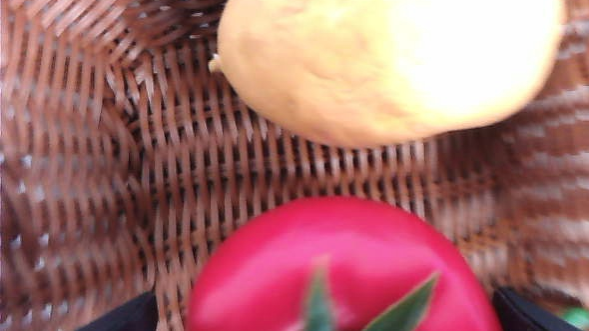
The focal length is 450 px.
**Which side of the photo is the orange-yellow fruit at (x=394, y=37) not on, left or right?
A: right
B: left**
B

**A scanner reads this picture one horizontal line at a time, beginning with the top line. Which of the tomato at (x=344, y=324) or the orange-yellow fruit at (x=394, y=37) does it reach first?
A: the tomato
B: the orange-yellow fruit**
B

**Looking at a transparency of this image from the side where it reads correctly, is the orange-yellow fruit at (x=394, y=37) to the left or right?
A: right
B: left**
A

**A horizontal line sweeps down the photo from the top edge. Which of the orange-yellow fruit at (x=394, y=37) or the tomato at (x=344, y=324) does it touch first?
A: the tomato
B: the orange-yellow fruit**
B

